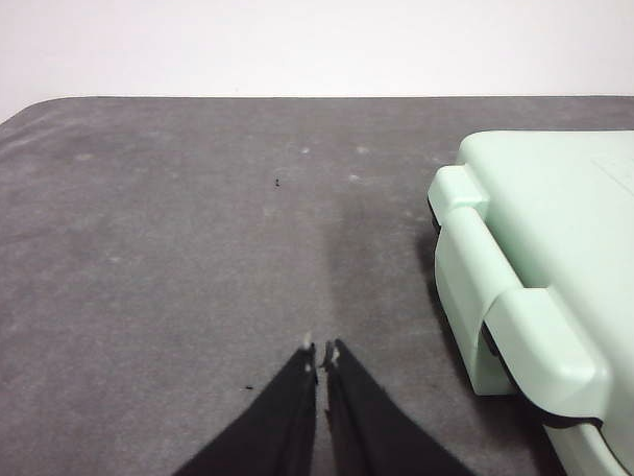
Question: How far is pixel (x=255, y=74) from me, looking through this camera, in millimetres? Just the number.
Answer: 679

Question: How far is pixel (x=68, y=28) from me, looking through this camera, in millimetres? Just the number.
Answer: 639

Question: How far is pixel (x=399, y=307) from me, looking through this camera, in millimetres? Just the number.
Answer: 310

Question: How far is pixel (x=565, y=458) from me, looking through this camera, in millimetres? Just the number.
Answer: 189

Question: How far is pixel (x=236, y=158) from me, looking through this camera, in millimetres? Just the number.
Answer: 511

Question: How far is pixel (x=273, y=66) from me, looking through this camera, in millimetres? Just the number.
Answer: 674

